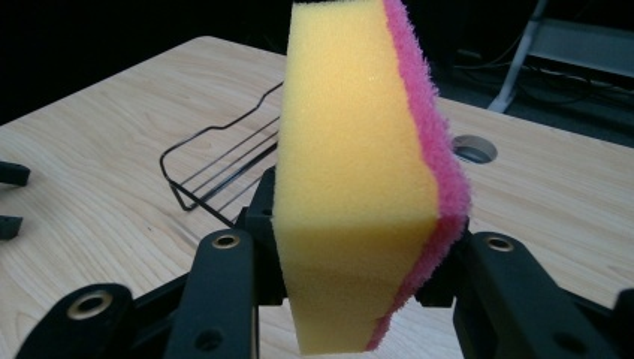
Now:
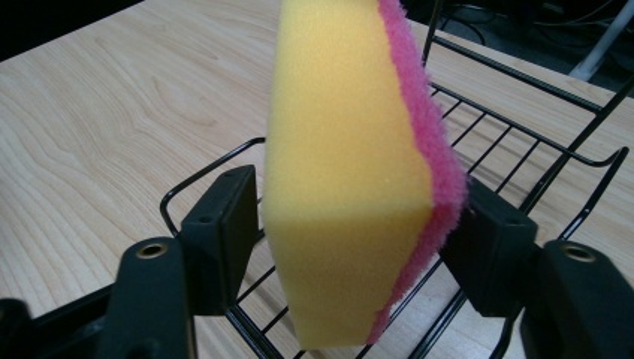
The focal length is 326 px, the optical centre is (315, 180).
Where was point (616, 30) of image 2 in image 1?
[517, 67]
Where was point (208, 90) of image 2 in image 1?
[184, 117]
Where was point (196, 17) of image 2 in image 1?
[173, 73]
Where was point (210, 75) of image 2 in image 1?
[184, 108]
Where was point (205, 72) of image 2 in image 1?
[181, 106]
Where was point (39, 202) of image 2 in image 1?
[75, 187]
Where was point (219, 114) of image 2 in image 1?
[191, 129]
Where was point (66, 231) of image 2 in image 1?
[95, 199]
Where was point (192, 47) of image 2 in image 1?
[171, 92]
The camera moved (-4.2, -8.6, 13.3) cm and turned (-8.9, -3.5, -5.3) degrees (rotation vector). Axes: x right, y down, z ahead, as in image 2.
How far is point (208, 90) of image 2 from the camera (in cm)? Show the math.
Same point in image 1: (184, 117)
Lens distortion: small
Without the rotation = (184, 117) rotated by (8.9, 3.5, 5.3) degrees = (210, 53)
Parallax in y = 53 - 90 = -37 px
Pixels from centre = 53 - 180 = -127 px
Depth = (focal length * move down - pixels from centre * move ahead) / parallax = (326 * (-8.6) - (-127) * 13.3) / (-37) = (-2803.6 - (-1689.1)) / (-37) = -1114.5 / (-37) = 30.1 cm
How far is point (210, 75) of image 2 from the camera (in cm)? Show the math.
Same point in image 1: (184, 108)
Lens distortion: small
Without the rotation = (184, 108) rotated by (8.9, 3.5, 5.3) degrees = (210, 43)
Parallax in y = 43 - 75 = -32 px
Pixels from centre = 43 - 180 = -137 px
Depth = (focal length * move down - pixels from centre * move ahead) / parallax = (326 * (-8.6) - (-137) * 13.3) / (-32) = (-2803.6 - (-1822.1)) / (-32) = -981.5 / (-32) = 30.7 cm
